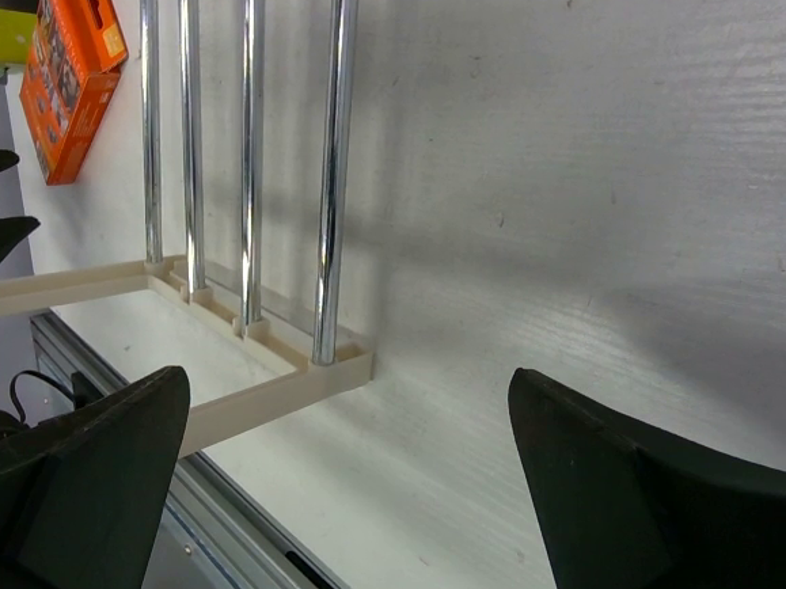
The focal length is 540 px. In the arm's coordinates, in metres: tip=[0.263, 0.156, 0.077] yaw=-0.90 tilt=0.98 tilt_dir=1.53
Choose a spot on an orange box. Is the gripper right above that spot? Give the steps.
Orange box: pixel (78, 50)
Spot straight below the gripper: (490, 316)
Gap right in the picture ≈ -0.340 m
Gap up in the picture ≈ 0.125 m
Picture right, in the arm's axes = (cos(yaw), sin(yaw)) = (cos(-0.90), sin(-0.90)) = (0.622, -0.783)
Picture up, in the arm's axes = (-sin(yaw), cos(yaw)) = (0.783, 0.622)
Move = gap right · picture right + gap up · picture up = -0.340 · (0.622, -0.783) + 0.125 · (0.783, 0.622) = (-0.114, 0.344) m
New position = tip + move = (0.263, 0.156) + (-0.114, 0.344) = (0.149, 0.500) m
Length of the move = √((-0.114)² + 0.344²) = 0.362 m
Lined up (within 0.02 m)? 0.362 ≥ 0.02, so no
